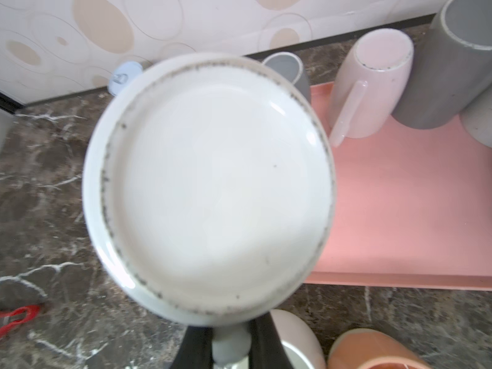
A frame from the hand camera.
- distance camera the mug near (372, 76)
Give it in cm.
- 21.3cm
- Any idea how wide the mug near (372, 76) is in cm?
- 7.4cm
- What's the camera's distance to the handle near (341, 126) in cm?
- 25.1cm
